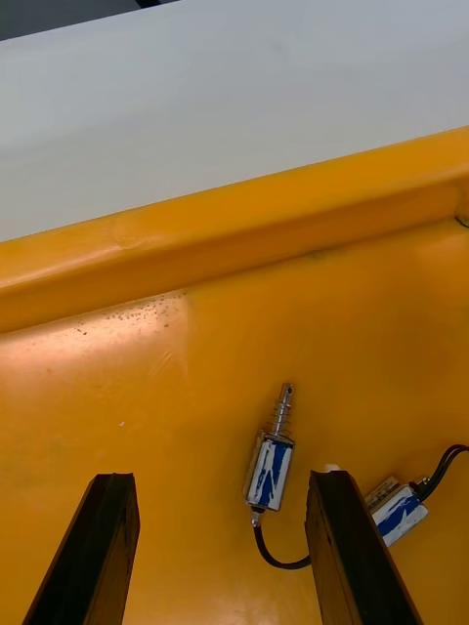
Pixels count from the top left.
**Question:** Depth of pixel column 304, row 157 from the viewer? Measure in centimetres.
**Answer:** Approx. 18.8 centimetres

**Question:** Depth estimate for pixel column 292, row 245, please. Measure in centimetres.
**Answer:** Approx. 15.6 centimetres

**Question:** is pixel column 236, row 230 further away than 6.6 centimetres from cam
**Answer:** Yes

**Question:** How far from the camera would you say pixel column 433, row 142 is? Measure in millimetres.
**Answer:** Approx. 119 millimetres

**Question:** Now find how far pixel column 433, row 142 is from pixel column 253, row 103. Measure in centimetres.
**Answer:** Approx. 10.0 centimetres

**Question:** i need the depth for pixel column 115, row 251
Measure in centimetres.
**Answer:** Approx. 11.7 centimetres

